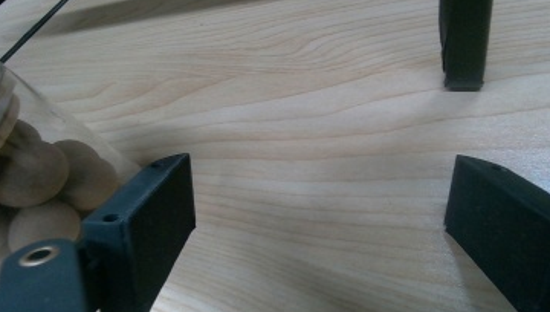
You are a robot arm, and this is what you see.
Operator: Quick one: the point at <239, 176> or the point at <106, 19>, which is farther out from the camera?
Robot: point at <106, 19>
Operator: Quick one: the point at <359, 123> or the point at <352, 45>, which is farther out from the camera?
Robot: point at <352, 45>
Operator: Quick one: the point at <246, 184> or the point at <298, 248>, which is farther out from the camera?
Robot: point at <246, 184>
Operator: Need depth of the point at <442, 91> from the camera. Report lengths in metres. Number only.
Robot: 0.129
Operator: Measure the straight-line distance from the point at <239, 176> to the point at <352, 45>. Report lengths in metres. Number only.
Robot: 0.086
Operator: For the log: distance between the point at <246, 184> and the point at <298, 248>, in metres? Number only.
Robot: 0.038
